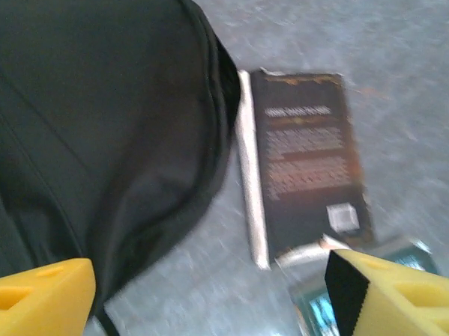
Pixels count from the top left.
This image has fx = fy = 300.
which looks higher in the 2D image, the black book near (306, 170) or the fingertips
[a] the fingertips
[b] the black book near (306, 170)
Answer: [b] the black book near (306, 170)
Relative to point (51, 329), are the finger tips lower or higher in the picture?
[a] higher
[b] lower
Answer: [a] higher
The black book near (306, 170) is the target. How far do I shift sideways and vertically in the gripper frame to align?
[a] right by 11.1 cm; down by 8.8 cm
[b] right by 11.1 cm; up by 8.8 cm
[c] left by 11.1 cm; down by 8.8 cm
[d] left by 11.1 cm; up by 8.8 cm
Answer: [a] right by 11.1 cm; down by 8.8 cm
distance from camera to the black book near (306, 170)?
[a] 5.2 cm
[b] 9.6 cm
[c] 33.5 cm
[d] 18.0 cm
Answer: [c] 33.5 cm
